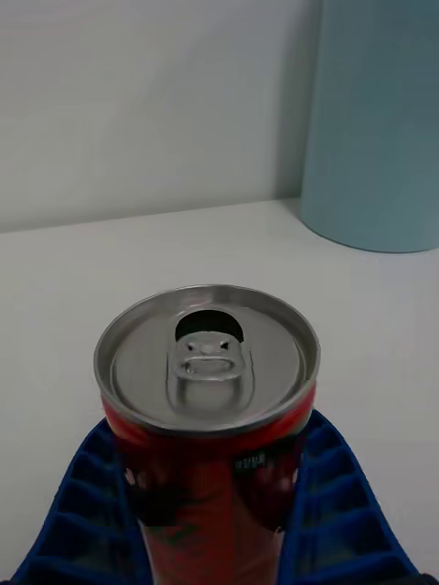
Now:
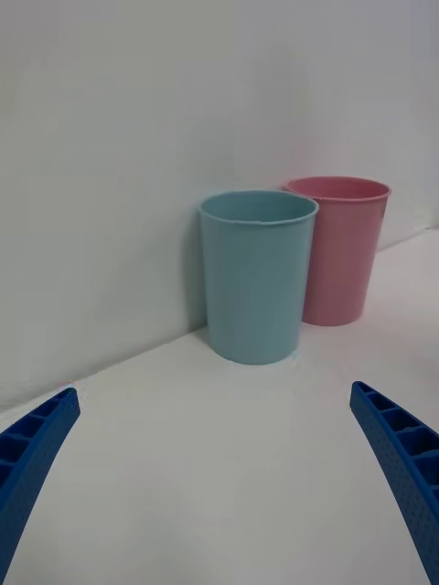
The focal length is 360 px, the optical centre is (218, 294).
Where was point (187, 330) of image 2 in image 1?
[274, 195]
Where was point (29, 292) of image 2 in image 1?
[42, 49]
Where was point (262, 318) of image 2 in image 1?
[404, 159]
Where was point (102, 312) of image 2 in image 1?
[151, 121]
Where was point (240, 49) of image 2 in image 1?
out of view
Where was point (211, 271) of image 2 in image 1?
[330, 61]
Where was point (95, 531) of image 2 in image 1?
[17, 396]
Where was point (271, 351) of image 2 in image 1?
[401, 230]
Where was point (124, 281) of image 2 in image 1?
[189, 77]
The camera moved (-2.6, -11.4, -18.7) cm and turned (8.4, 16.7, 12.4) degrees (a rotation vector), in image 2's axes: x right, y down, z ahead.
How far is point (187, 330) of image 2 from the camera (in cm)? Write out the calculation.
Match in image 1: (274, 195)
Lens distortion: small
Corrected for the turn = (274, 195) rotated by (-8.4, -16.7, -12.4) degrees = (152, 251)
Parallax in y = 251 - 330 = -79 px
Pixels from centre = 251 - 294 = -43 px
Depth = (focal length × move down - pixels from centre × move ahead) / parallax = (360 × (-11.4) - (-43) × (-18.7)) / (-79) = (-4104 - 804.1) / (-79) = -4908.1 / (-79) = 62.1 cm
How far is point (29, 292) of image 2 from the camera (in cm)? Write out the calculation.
Match in image 1: (42, 49)
Lens distortion: small
Corrected for the turn = (42, 49) rotated by (-8.4, -16.7, -12.4) degrees = (-145, 134)
Parallax in x = -145 - 29 = -174 px
Pixels from centre = -145 - 218 = -363 px
Depth = (focal length × move right - pixels from centre × move ahead) / parallax = (360 × (-2.6) - (-363) × (-18.7)) / (-174) = (-936 - 6788.1) / (-174) = -7724.1 / (-174) = 44.4 cm
